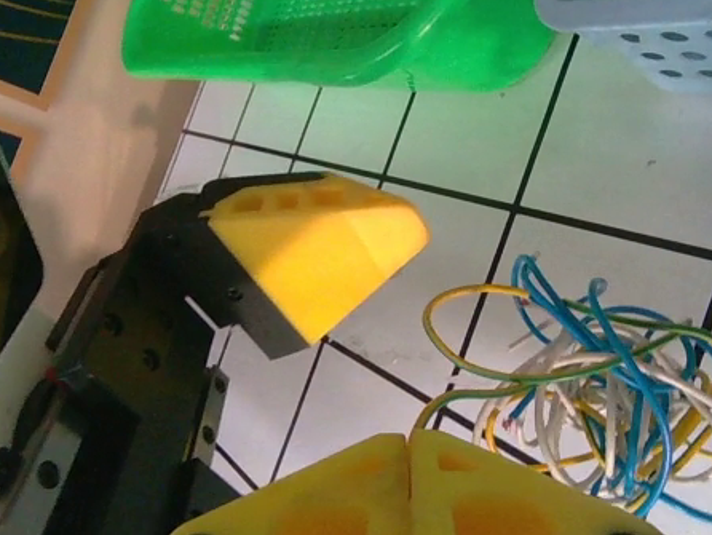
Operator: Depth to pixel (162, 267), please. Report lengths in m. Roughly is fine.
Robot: Its depth is about 0.20 m.
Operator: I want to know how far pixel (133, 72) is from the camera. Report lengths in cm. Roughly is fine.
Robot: Its depth is about 45 cm.
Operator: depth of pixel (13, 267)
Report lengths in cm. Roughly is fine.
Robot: Depth: 13 cm.
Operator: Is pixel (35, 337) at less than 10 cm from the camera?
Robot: No
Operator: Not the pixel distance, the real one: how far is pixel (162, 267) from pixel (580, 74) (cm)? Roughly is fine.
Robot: About 20 cm, straight-line.
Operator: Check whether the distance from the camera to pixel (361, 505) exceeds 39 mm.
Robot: Yes
